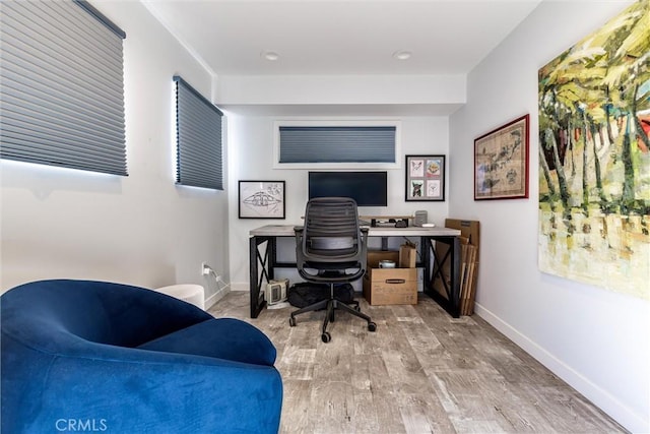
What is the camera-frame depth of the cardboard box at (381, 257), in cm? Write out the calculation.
Opposite edges: (366, 259), (398, 259)
True span parallel to the image plane ≈ 38.0 cm
Apparent span = 398 − 366 = 32 px
Focal length ≈ 280 px
Depth = focal length × true span / apparent span = 280 × 38.0 / 32 = 332.5 cm
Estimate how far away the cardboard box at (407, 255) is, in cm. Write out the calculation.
Opposite edges: (407, 243), (407, 268)
True span parallel to the image plane ≈ 27.5 cm
Apparent span = 268 − 243 = 25 px
Depth = focal length × true span / apparent span = 280 × 27.5 / 25 = 308.0 cm
